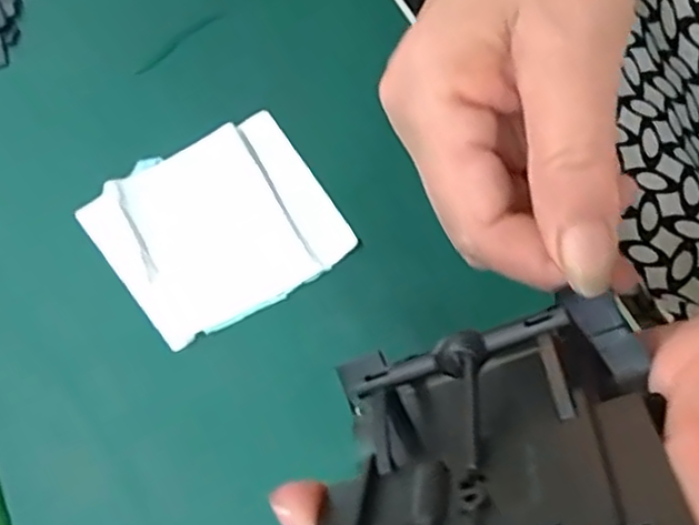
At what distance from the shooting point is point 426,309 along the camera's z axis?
267 mm

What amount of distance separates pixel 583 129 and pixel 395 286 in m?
0.12

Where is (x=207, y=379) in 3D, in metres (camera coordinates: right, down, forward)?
(-0.052, 0.043, 0.266)

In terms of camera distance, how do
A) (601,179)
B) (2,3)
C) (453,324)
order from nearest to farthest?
(601,179) → (453,324) → (2,3)

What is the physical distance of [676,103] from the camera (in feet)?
0.79

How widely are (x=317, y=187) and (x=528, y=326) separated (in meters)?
0.14

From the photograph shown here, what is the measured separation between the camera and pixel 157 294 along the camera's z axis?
27.2cm

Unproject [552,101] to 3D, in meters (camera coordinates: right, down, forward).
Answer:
(0.048, -0.038, 0.170)

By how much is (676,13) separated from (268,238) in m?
0.16

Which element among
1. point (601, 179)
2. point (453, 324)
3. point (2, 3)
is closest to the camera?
point (601, 179)

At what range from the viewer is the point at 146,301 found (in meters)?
0.27

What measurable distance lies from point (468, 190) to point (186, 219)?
136mm

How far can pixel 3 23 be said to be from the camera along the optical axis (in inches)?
12.14

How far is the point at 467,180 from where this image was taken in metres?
0.18

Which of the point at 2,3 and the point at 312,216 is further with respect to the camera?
the point at 2,3

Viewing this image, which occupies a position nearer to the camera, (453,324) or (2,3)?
(453,324)

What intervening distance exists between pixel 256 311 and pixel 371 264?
4.7 cm

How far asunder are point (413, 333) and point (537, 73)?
4.69 inches

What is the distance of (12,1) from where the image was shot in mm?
310

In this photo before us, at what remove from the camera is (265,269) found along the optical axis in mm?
274

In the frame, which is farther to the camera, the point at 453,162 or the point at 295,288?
the point at 295,288

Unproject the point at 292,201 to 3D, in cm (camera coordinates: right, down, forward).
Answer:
(-2.2, -2.4, 28.1)

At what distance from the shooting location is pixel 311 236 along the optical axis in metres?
0.28
